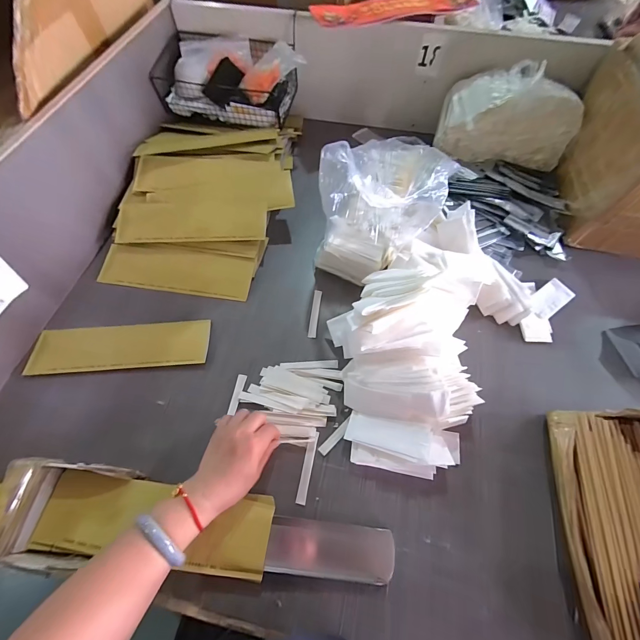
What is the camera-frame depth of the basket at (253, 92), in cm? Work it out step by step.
Opposite edges: (166, 88), (296, 88)
True span across the line of sight ~ 28.2 cm
Apparent span = 296 - 166 = 130 px
Focal length ~ 310 px
Depth = focal length * true span / apparent span = 310 * 28.2 / 130 = 67.2 cm
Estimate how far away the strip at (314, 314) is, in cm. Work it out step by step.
Opposite edges: (318, 290), (311, 338)
True span across the line of sight ~ 8.5 cm
Apparent span = sqrt((318 - 311)**2 + (338 - 290)**2) = 49 px
Depth = focal length * true span / apparent span = 310 * 8.5 / 49 = 53.8 cm
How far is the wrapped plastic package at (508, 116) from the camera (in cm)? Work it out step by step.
Opposite edges: (439, 116), (583, 116)
True span across the line of sight ~ 30.0 cm
Apparent span = 583 - 439 = 144 px
Depth = focal length * true span / apparent span = 310 * 30.0 / 144 = 64.6 cm
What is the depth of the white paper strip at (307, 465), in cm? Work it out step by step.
Opposite edges: (316, 432), (301, 505)
True span across the line of sight ~ 10.3 cm
Apparent span = sqrt((316 - 301)**2 + (505 - 432)**2) = 75 px
Depth = focal length * true span / apparent span = 310 * 10.3 / 75 = 42.6 cm
